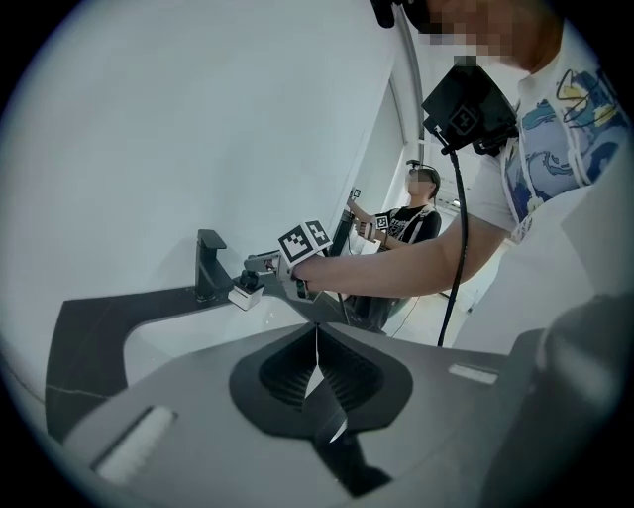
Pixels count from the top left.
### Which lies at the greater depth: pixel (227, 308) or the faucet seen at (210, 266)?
pixel (227, 308)

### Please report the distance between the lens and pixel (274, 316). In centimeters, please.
45.9

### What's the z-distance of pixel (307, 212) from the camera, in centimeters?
62.1

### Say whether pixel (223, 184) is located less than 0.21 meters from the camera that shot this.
Nope

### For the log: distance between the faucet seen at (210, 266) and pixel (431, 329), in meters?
2.662

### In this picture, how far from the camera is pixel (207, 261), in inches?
11.8

